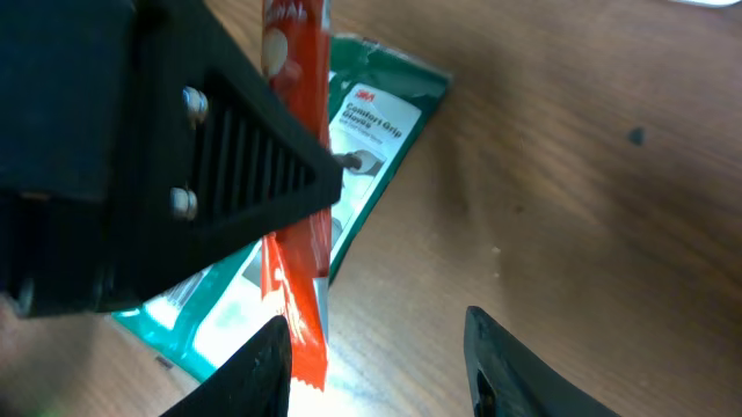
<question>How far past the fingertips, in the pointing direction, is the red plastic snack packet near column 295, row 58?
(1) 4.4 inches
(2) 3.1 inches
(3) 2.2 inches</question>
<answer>3</answer>
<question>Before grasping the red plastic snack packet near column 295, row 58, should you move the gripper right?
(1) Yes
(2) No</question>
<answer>2</answer>
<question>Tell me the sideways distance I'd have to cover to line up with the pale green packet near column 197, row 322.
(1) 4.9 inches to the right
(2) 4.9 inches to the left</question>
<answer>2</answer>
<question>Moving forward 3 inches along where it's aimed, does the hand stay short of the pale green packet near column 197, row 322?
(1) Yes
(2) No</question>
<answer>1</answer>
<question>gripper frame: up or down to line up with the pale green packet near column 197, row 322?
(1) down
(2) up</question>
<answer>1</answer>
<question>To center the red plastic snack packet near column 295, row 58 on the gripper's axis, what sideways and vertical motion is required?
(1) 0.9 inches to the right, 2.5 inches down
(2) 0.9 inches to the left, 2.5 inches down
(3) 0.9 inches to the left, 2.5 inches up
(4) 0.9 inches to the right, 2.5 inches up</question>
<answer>3</answer>
